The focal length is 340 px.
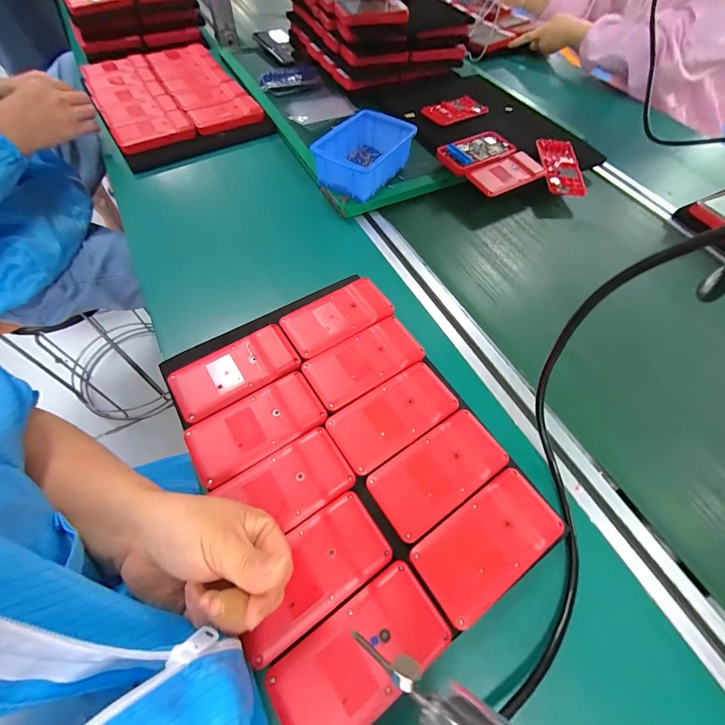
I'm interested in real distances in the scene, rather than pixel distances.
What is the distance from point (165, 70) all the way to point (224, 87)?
15.4cm

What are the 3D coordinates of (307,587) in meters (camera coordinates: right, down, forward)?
(-0.041, 0.168, 0.252)

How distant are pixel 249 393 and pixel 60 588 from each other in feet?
0.615

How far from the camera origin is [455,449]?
1.007 feet

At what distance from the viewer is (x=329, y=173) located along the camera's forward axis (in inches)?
19.17

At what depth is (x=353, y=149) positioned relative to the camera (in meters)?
0.537

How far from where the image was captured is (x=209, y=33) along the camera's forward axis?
2.639 feet

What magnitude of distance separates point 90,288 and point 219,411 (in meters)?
0.534

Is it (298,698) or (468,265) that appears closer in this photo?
(298,698)

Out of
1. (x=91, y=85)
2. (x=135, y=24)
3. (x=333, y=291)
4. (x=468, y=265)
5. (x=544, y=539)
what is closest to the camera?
(x=544, y=539)

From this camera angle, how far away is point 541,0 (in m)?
1.004

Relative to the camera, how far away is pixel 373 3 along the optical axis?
2.036 feet

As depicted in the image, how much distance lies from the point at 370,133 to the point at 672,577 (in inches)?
25.43

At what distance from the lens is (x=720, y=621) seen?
275 millimetres

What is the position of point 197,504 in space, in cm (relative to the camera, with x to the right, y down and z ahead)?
(-10.9, 9.4, 22.4)

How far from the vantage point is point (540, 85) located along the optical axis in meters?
0.886

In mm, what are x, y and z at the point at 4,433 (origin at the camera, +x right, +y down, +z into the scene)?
(-229, 46, 217)

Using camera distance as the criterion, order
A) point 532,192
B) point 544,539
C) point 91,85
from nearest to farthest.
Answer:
point 544,539, point 532,192, point 91,85

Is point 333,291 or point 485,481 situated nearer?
point 485,481

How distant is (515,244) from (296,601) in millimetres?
506

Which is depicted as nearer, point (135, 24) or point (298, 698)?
point (298, 698)

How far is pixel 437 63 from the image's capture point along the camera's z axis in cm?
67.1

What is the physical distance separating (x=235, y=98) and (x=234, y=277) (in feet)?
1.152
